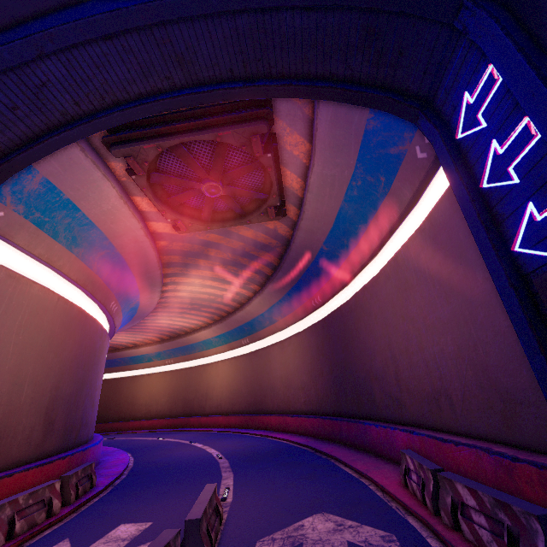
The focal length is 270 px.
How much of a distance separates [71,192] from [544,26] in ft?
43.1

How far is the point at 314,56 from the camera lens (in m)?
7.21

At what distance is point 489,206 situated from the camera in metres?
5.43

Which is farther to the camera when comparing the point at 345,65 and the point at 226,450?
the point at 226,450

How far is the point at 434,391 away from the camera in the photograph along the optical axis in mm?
9086

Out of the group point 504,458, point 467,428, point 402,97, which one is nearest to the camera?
point 504,458

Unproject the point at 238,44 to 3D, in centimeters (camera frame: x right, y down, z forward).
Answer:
(-92, -609, 725)

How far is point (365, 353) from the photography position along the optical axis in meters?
14.2

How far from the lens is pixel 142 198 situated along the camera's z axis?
12617 mm

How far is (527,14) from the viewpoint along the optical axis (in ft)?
13.8

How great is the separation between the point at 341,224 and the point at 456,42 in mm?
8040

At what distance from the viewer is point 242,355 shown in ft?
105

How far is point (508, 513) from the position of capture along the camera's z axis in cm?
445

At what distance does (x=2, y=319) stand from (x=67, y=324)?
3.44 metres

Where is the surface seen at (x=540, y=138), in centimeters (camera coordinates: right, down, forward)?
(409, -207, 419)

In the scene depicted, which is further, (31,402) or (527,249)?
(31,402)

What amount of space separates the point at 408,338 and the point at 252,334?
2131 cm

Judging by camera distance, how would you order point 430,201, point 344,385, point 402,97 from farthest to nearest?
point 344,385 > point 430,201 > point 402,97

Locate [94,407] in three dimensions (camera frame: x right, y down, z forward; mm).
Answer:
(-10802, 8070, 16500)

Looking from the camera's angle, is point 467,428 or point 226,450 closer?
point 467,428

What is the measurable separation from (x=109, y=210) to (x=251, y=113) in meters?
7.42

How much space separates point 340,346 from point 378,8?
602 inches

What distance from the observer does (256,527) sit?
675cm
